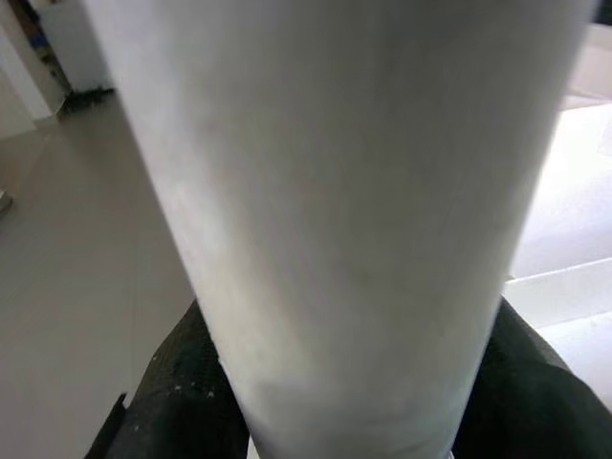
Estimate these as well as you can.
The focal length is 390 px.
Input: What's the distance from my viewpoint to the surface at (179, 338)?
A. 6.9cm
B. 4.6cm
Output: A
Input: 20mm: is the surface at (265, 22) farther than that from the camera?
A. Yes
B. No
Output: A
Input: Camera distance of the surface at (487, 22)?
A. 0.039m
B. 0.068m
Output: A
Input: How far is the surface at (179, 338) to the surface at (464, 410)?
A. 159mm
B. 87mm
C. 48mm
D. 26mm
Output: C
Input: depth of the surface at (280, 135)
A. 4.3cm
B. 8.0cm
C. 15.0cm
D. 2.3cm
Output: A
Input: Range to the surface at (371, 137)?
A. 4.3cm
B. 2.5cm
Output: A
